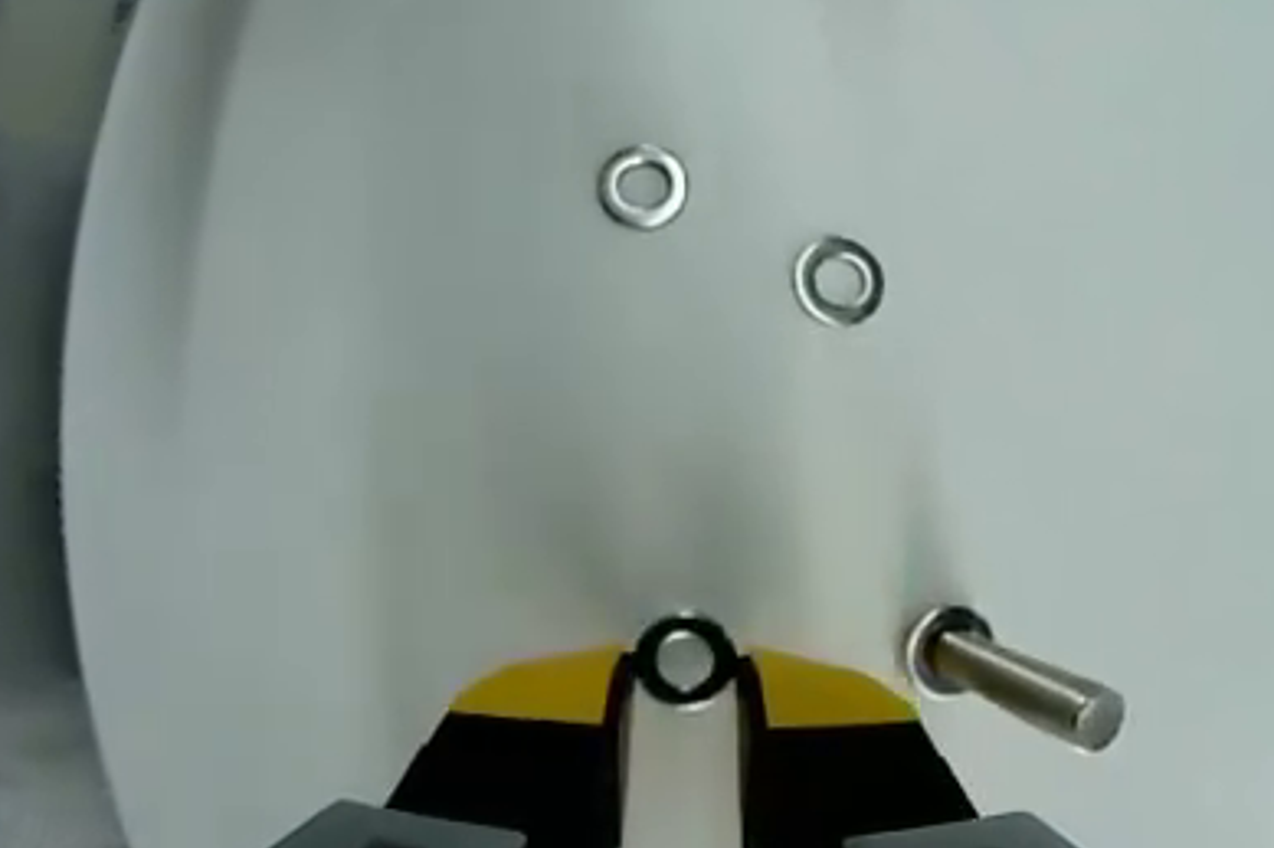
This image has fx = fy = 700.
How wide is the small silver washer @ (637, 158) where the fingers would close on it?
Around 18 millimeters.
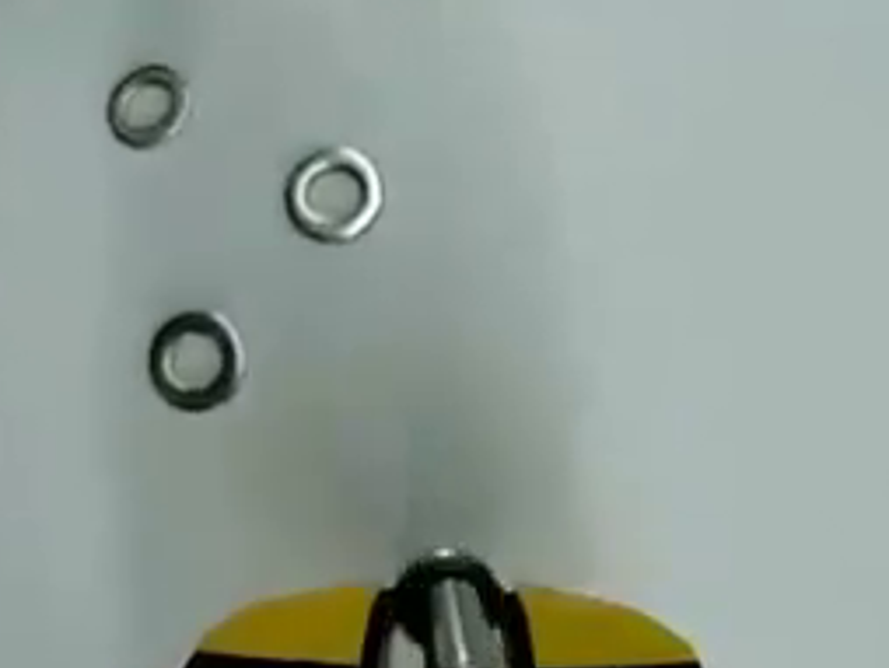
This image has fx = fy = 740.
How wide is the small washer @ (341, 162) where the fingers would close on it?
Around 19 millimeters.
